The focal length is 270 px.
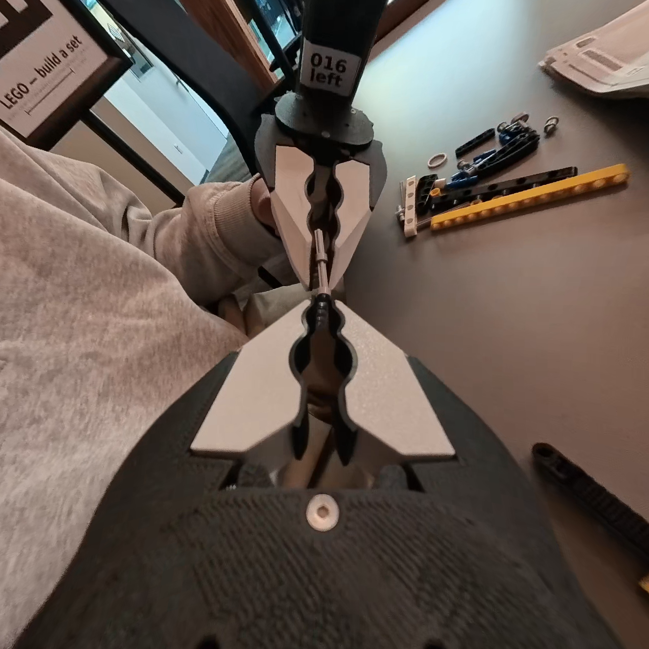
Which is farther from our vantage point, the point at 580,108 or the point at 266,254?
the point at 266,254

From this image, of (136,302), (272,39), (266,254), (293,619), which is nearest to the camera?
(293,619)

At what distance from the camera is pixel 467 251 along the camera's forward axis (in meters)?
0.185

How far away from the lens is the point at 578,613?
0.137 feet

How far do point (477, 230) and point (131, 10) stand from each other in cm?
113.1

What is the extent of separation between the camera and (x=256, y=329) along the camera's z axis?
0.336m

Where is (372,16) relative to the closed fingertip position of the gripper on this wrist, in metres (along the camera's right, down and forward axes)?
(0.027, -0.161, 0.002)

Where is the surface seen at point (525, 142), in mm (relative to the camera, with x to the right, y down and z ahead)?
(144, -130, 195)

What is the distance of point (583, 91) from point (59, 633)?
0.340 metres

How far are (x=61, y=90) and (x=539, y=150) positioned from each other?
65.1 cm

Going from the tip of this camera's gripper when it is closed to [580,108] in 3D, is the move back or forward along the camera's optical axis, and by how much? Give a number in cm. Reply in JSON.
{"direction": "forward", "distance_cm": 4.0}

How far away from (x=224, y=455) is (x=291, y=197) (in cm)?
14.4

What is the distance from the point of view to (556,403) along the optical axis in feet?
0.398

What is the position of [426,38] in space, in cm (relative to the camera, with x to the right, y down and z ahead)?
(15.0, -42.1, 40.0)

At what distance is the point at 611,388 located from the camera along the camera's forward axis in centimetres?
11.4

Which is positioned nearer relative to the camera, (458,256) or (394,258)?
(458,256)

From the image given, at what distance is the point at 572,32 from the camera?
0.236m

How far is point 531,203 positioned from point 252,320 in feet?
0.967

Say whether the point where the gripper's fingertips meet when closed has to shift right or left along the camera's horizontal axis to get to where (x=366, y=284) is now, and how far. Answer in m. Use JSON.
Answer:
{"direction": "right", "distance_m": 0.034}

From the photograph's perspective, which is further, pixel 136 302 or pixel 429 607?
pixel 136 302

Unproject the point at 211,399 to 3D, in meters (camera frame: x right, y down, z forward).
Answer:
(-0.032, 0.021, 0.077)

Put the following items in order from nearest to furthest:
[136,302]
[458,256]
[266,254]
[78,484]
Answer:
1. [78,484]
2. [458,256]
3. [136,302]
4. [266,254]

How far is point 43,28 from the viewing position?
1.300ft

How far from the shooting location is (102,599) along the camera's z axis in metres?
0.040

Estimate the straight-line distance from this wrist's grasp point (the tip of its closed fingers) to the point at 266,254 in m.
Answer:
0.169

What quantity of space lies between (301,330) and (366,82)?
0.524 meters

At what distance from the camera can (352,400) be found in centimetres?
7.7
